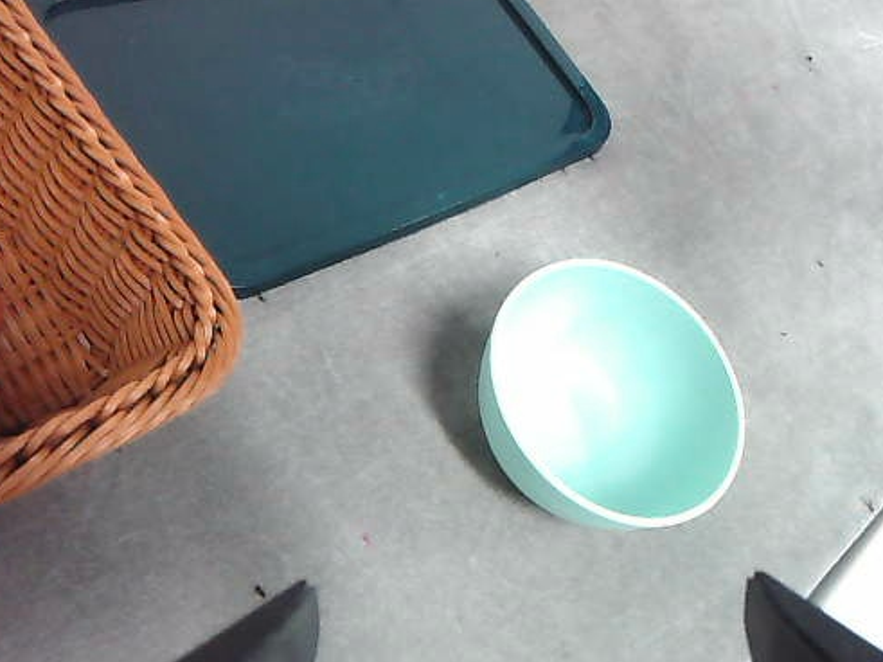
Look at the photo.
Distance from the fingertips to the basket at 72,277: 247 mm.
Only counting the approach direction, the bowl at 612,394 is forward of the fingertip plane by 276 mm.
Lining my fingers up with the bowl at 612,394 takes a sideways move of 37 mm right.
